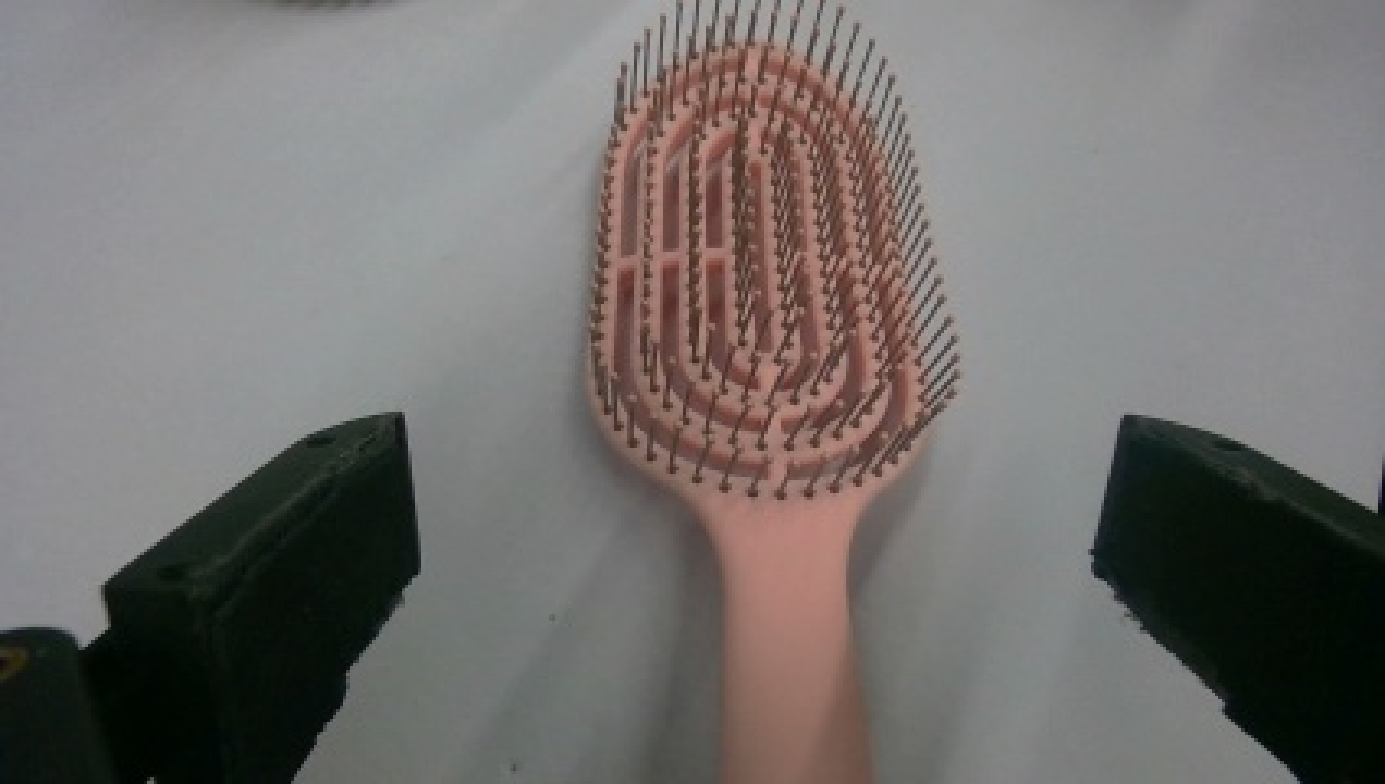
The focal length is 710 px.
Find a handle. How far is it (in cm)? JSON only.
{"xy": [795, 739], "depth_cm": 10.2}
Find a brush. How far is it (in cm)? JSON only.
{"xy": [775, 364], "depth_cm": 14.1}
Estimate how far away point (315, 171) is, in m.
0.178
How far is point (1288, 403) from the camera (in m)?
0.164
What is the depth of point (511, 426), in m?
0.151
